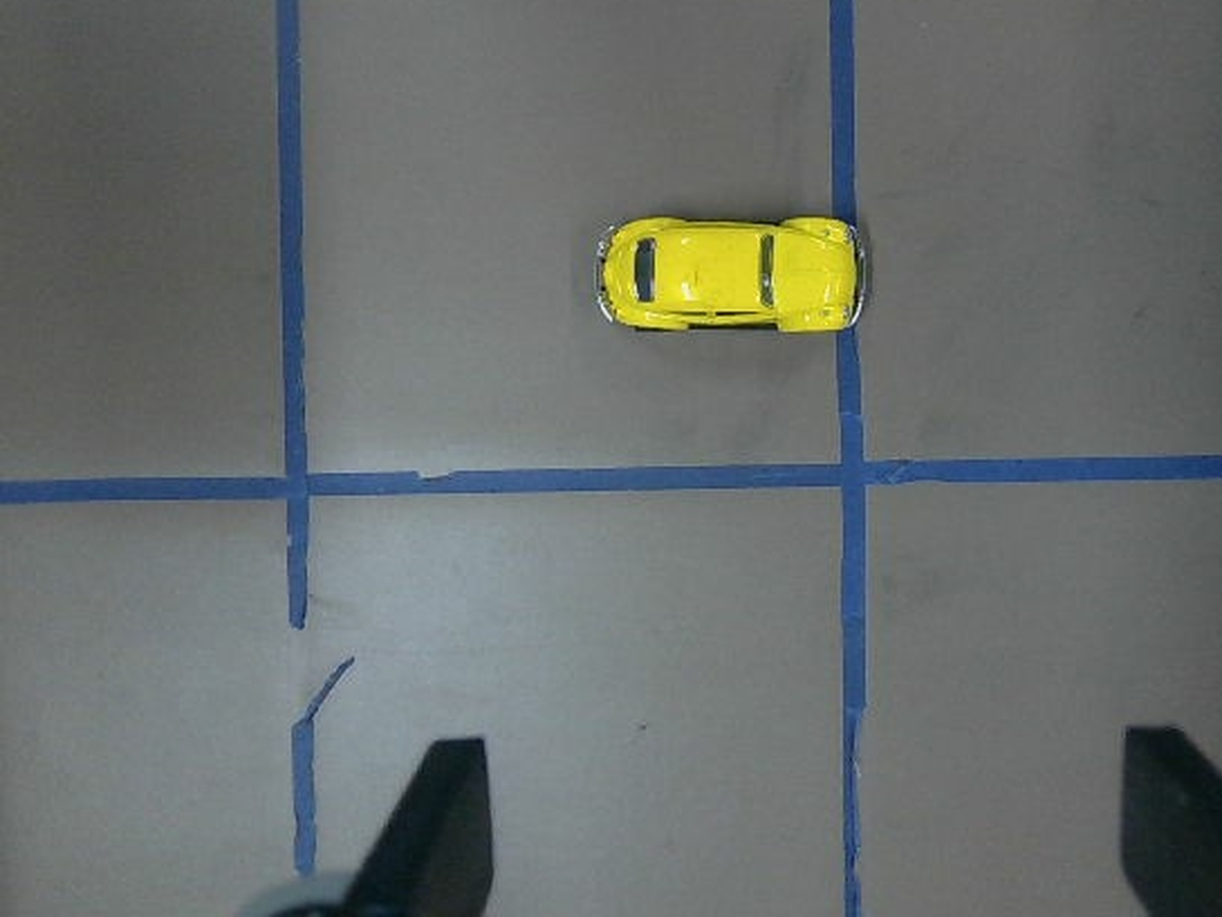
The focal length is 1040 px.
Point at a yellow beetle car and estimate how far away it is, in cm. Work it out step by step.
Location: (669, 272)
Edge pixels: (597, 274), (864, 274)
Apparent size = 864 − 597 = 267 px
Real size ≈ 11.4 cm
Depth = focal length × real size ÷ apparent size = 1040 × 11.4 ÷ 267 = 44.4 cm
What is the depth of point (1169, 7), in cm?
44.5
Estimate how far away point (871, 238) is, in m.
0.453
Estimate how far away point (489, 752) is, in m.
0.463
